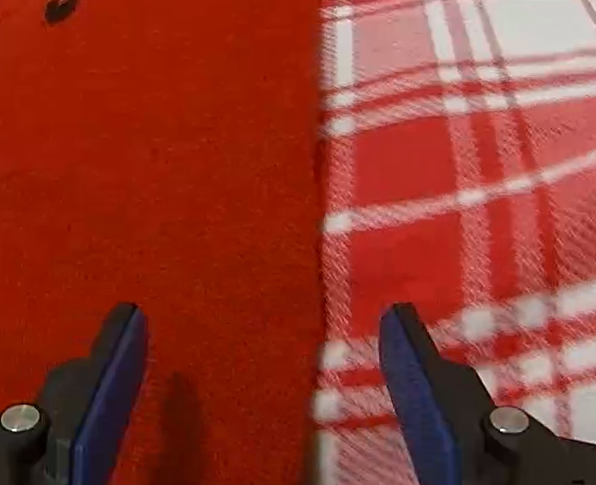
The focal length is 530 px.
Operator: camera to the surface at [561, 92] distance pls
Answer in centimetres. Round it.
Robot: About 16 centimetres.
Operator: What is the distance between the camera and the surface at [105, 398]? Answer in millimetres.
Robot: About 84 millimetres.
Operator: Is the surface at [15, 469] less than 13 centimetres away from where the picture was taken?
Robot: Yes.
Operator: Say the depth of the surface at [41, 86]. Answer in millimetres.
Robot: About 211 millimetres.
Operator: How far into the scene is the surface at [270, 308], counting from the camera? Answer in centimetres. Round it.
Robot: About 14 centimetres.
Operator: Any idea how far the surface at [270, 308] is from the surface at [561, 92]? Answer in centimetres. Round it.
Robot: About 12 centimetres.
